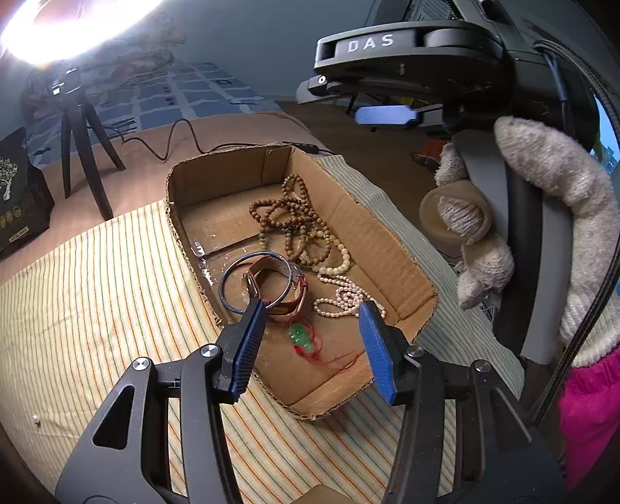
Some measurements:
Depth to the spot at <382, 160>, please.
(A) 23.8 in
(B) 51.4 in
(B) 51.4 in
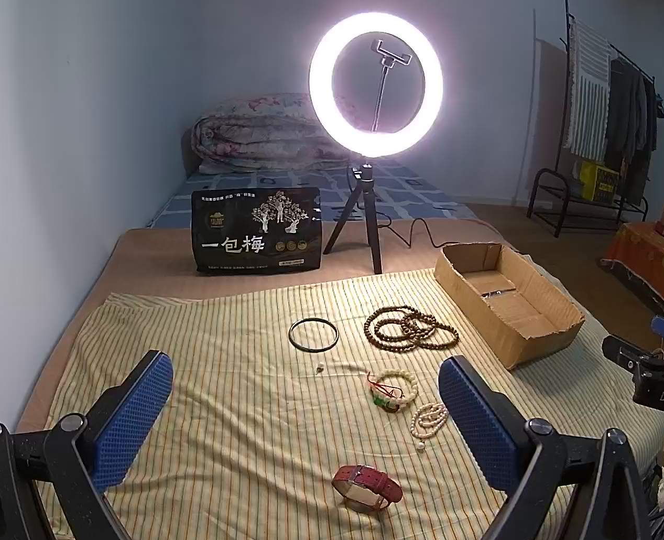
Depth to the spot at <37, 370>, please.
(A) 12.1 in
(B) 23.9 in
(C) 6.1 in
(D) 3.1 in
(A) 12.1 in
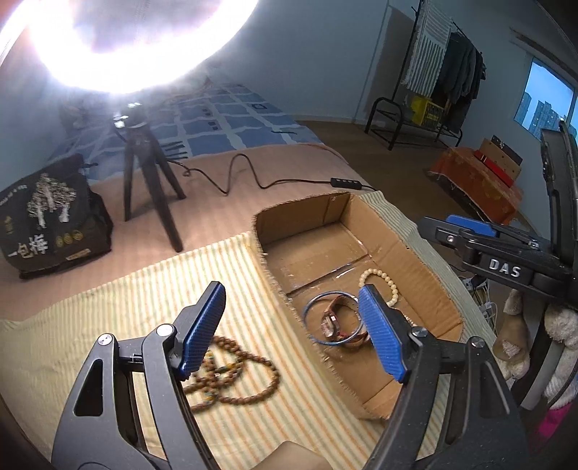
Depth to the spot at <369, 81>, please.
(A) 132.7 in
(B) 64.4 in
(B) 64.4 in
